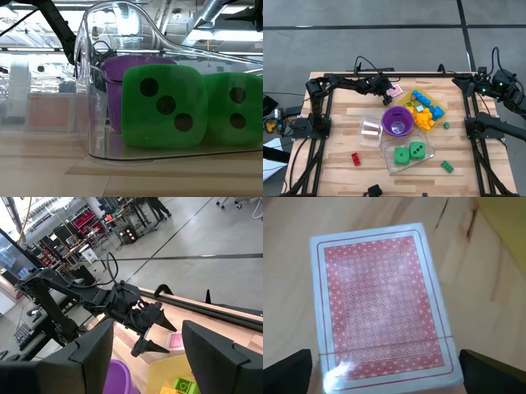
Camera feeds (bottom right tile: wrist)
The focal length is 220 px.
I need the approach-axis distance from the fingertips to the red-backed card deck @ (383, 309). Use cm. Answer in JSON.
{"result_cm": 1.3}
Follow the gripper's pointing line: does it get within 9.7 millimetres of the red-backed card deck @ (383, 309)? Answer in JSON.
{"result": false}
